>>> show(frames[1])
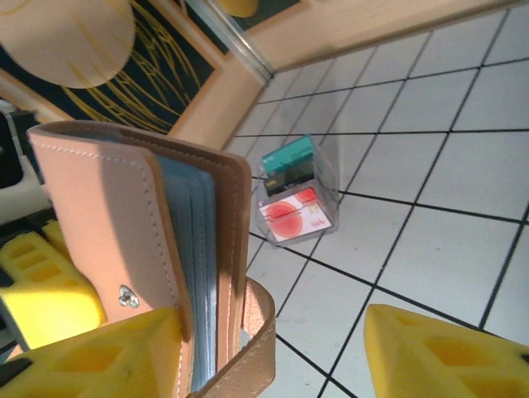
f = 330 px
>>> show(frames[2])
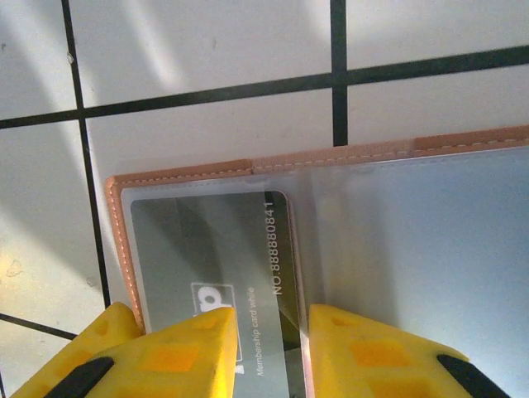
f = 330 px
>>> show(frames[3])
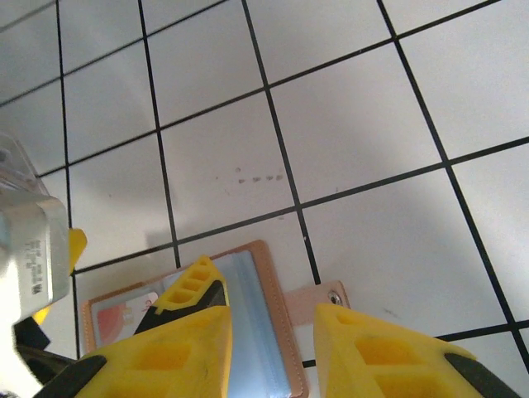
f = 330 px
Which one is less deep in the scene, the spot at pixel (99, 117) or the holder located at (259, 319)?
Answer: The holder located at (259, 319)
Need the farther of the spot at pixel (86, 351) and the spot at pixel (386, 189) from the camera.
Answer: The spot at pixel (86, 351)
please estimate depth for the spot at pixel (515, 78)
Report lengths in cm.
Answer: 20.6 cm
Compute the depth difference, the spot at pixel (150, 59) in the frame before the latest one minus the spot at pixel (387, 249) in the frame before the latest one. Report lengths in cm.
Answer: 2.6 cm
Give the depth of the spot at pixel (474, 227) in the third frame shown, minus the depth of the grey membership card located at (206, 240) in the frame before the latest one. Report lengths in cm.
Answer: 9.5 cm
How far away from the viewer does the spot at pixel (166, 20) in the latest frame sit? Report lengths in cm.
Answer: 30.3 cm
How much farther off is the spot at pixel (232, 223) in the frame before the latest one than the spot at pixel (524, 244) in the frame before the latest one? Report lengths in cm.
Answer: 2.6 cm
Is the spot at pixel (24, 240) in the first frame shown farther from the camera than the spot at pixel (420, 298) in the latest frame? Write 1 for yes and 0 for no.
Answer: 0
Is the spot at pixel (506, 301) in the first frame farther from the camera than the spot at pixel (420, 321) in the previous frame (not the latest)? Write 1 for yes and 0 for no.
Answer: 1
